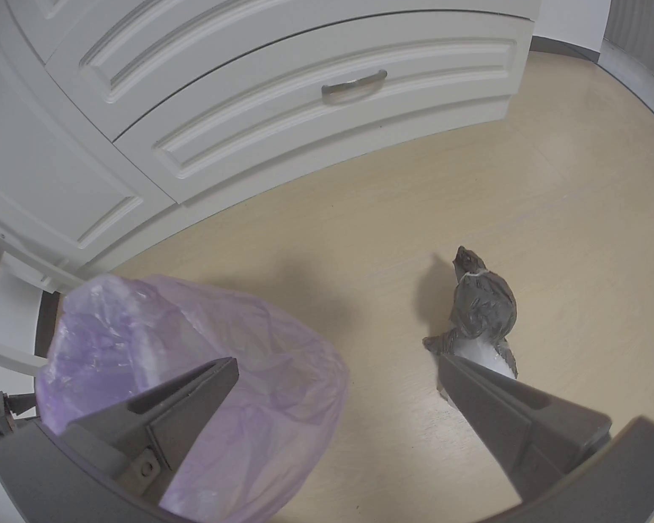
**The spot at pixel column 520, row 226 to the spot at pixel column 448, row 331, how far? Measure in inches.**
9.4 in

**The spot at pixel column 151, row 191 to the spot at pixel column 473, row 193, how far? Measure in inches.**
24.3 in

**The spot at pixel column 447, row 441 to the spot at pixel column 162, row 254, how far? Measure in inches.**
26.7 in

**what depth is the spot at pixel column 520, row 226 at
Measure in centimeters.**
29.7 cm

